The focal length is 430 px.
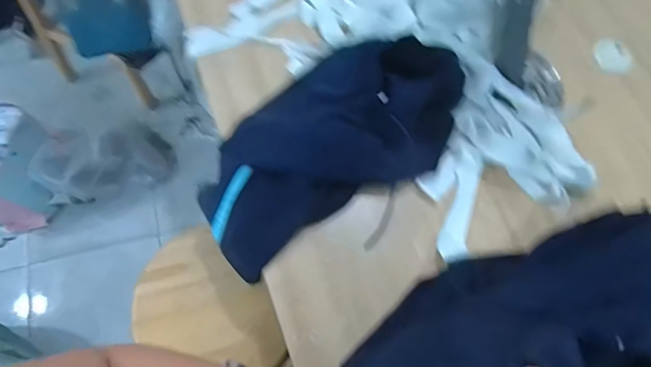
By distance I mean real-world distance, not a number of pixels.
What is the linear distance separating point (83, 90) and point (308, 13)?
1248 millimetres

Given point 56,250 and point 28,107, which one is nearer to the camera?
point 56,250

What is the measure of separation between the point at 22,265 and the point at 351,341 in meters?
1.286

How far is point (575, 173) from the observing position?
0.655 metres

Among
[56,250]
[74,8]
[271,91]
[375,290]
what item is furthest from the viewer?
[56,250]

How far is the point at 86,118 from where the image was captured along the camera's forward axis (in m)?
1.662

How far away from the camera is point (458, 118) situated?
672 mm

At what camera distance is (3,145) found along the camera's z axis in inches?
49.14

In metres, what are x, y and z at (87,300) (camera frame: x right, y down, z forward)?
(-0.792, 0.389, 1.430)

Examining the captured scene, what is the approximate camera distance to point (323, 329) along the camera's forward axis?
59.1 cm

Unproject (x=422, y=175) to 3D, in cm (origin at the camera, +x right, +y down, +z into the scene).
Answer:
(14.8, -1.3, 66.0)

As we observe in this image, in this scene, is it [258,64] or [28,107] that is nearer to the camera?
[258,64]

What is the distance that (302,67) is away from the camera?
2.401 feet

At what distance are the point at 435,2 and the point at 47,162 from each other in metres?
1.209

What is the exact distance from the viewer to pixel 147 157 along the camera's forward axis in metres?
1.457

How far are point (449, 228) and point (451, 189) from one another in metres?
0.063

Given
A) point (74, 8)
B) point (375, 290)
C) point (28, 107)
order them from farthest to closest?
point (28, 107) > point (74, 8) > point (375, 290)

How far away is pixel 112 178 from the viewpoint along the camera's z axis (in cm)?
138.2

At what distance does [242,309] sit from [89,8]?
0.774 m

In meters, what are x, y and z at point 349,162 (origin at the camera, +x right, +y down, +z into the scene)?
(0.036, -0.032, 0.652)

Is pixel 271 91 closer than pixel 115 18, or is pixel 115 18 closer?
pixel 271 91

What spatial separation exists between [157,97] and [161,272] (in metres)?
0.979

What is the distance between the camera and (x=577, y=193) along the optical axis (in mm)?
649
